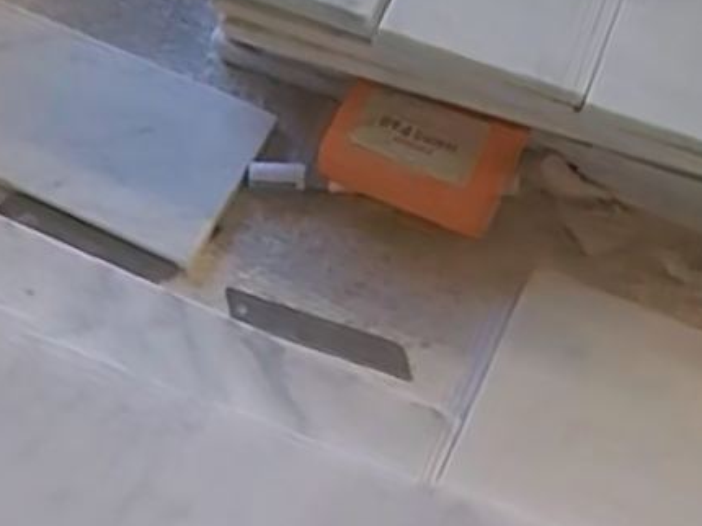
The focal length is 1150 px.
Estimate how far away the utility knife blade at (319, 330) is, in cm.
56.7
